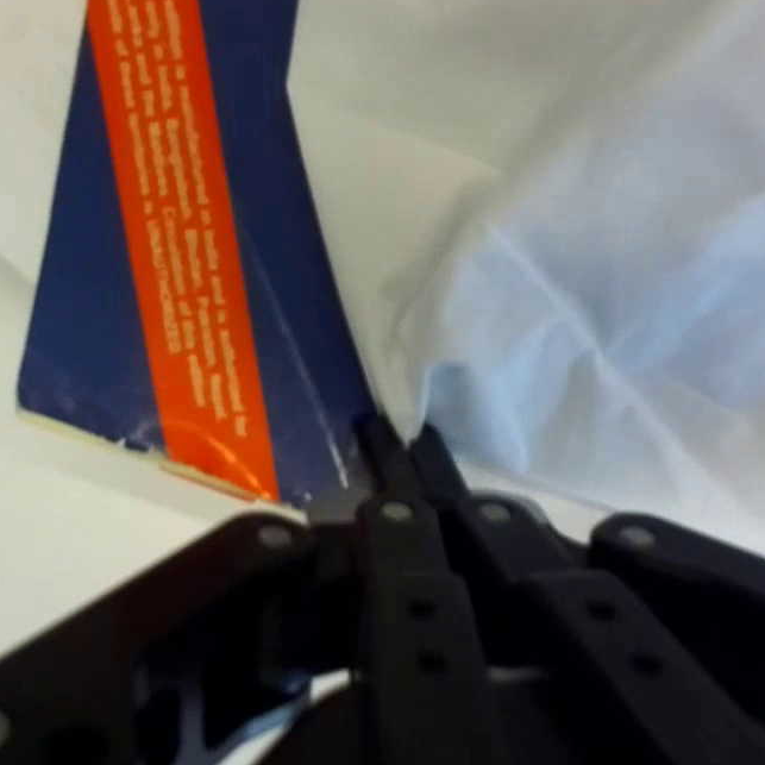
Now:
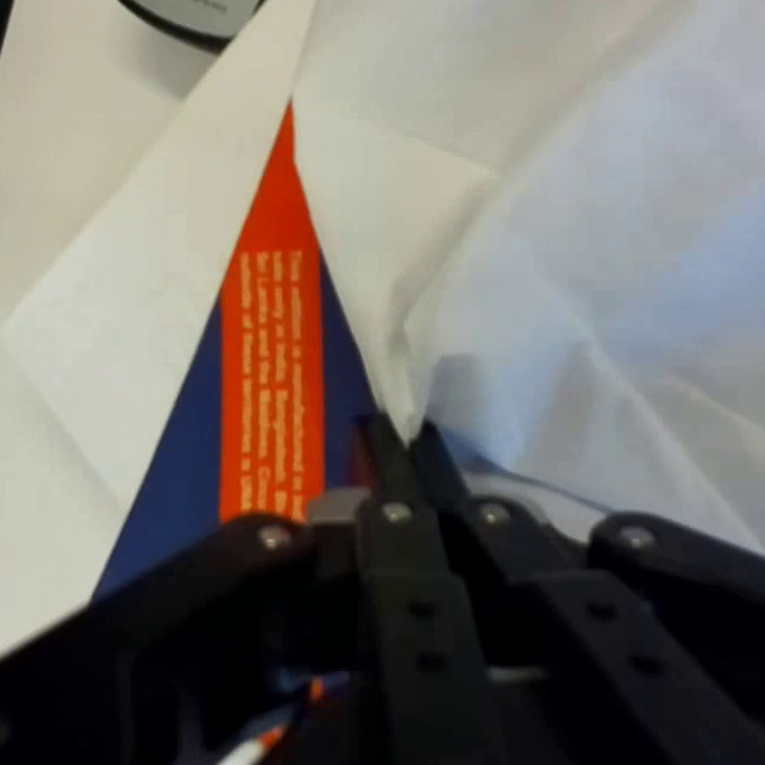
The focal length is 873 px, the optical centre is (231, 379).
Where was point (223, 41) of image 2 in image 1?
out of view
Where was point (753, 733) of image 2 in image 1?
on the gripper
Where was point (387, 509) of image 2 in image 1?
on the gripper
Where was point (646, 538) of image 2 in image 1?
on the gripper
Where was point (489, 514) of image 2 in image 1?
on the gripper
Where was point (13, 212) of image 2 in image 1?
out of view
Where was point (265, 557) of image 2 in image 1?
on the gripper
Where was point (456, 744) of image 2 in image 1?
on the gripper
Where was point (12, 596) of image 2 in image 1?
out of view
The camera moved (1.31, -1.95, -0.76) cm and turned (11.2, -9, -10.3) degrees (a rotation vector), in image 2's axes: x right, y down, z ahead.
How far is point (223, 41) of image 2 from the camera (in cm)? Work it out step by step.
Same point in image 1: out of view, so can't triangulate
Depth by eye ~ 22.3 cm
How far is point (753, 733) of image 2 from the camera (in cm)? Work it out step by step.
Same point in image 1: it moves with the camera, so can't triangulate
Depth by eye ~ 7.7 cm
